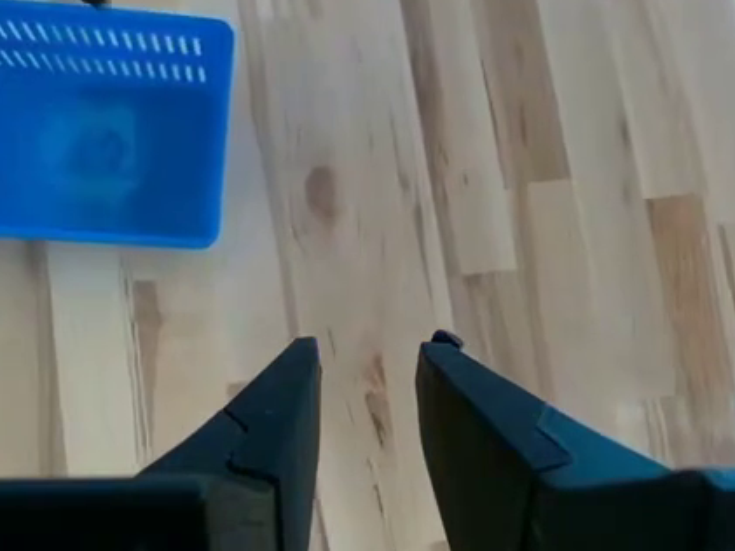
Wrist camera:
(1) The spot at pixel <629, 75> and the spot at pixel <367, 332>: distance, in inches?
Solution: 9.2 in
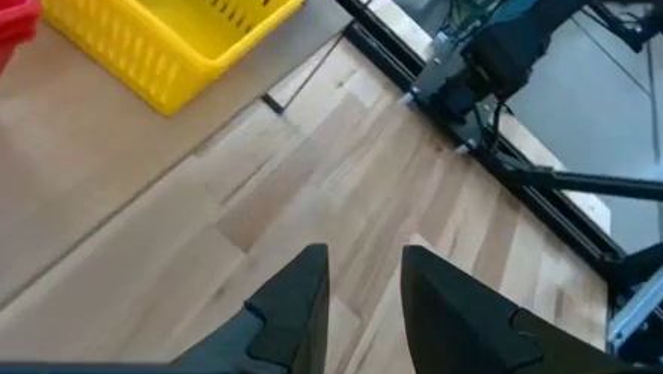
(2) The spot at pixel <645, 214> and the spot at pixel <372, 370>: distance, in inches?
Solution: 115.3 in
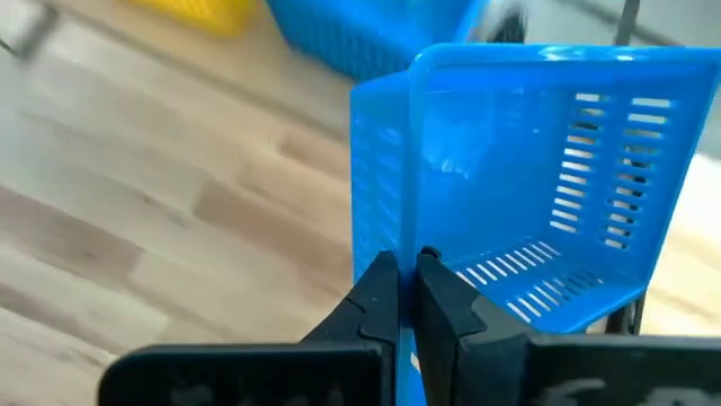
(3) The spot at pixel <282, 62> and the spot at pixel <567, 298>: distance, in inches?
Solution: 13.9 in
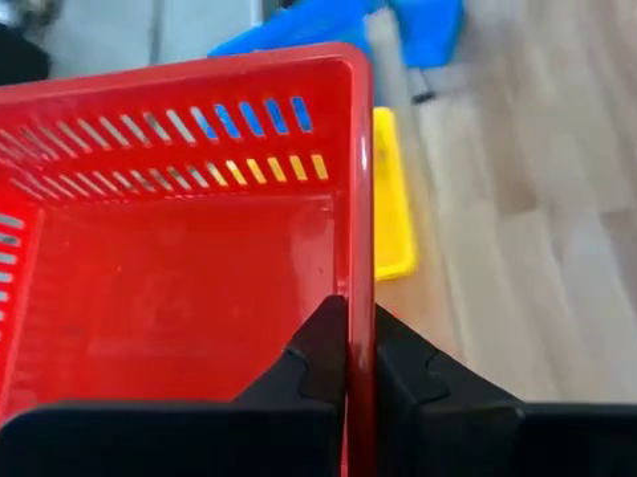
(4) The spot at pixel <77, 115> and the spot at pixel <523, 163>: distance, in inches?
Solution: 16.3 in
